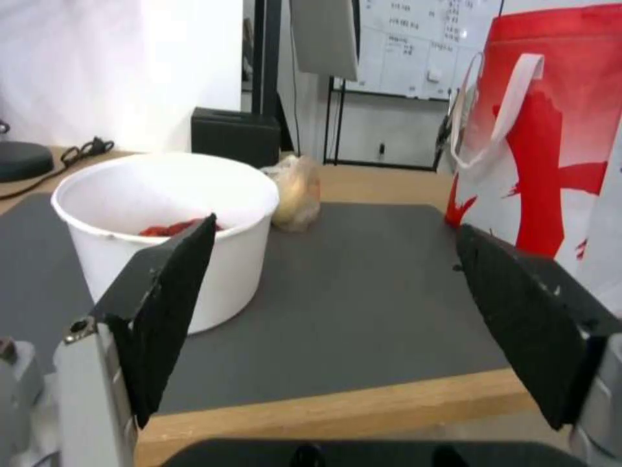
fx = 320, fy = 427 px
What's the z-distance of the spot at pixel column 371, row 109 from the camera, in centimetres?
322.0 cm

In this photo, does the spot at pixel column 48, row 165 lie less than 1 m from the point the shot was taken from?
yes

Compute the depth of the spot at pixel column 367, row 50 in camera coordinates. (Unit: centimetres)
287.7 cm

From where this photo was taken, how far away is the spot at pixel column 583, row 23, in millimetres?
366 mm

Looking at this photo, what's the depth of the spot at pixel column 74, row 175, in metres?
0.343 m

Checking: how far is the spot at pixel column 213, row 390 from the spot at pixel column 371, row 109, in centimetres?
320.7 cm

